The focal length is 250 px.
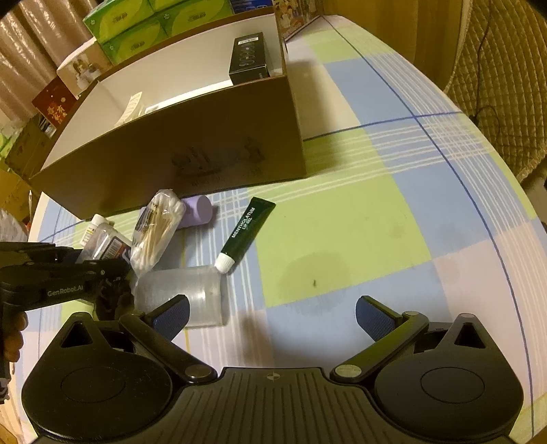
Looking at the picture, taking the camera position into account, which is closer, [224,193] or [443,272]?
[443,272]

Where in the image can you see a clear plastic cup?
(186,290)

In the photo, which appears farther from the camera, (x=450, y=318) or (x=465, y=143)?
(x=465, y=143)

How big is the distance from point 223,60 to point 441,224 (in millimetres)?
386

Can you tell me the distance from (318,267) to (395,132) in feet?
0.61

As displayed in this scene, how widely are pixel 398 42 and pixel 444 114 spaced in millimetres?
534

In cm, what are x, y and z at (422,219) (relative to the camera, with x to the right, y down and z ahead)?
(13.7, -1.5, 20.5)

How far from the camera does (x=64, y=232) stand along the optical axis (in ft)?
1.06

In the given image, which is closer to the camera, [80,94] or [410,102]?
[410,102]

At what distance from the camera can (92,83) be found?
0.31 meters

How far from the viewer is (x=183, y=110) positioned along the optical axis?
17.0 cm

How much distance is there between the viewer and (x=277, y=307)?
0.20m

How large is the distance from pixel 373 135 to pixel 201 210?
0.21 m

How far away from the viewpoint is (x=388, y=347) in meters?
0.07

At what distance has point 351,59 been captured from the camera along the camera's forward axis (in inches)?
13.44

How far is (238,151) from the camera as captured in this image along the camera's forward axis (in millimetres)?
217

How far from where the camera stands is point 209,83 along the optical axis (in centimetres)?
37.7

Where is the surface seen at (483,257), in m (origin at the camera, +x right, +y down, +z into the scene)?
(0.191, 0.019, 0.173)

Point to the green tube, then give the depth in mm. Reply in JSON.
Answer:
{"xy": [246, 232], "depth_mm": 231}
